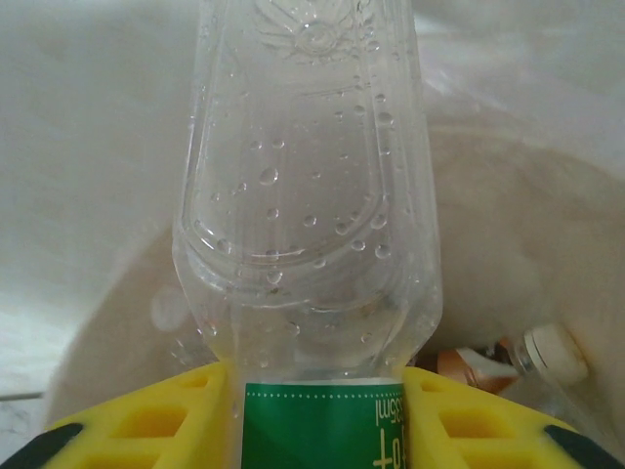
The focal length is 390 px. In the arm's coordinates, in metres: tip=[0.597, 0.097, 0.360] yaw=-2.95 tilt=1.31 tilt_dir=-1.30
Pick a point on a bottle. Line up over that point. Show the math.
Bottle: at (307, 236)
Where the gripper would land: (314, 386)
Gap right in the image ≈ 0.009 m
Gap up in the image ≈ 0.008 m
Image right, in the arm's axes = (cos(yaw), sin(yaw)) = (cos(-2.95), sin(-2.95)) = (-0.982, -0.190)
Image up, in the arm's axes = (-sin(yaw), cos(yaw)) = (0.190, -0.982)
Move = gap right × image right + gap up × image up = 0.009 × (-0.982, -0.190) + 0.008 × (0.190, -0.982) = (-0.007, -0.010) m
Target = tip + move = (0.597, 0.097) + (-0.007, -0.010) = (0.590, 0.087) m
Distance to move = √((-0.007)² + (-0.010)²) = 0.012 m
Lined up before moving (within 0.02 m)? 0.012 < 0.02, so yes
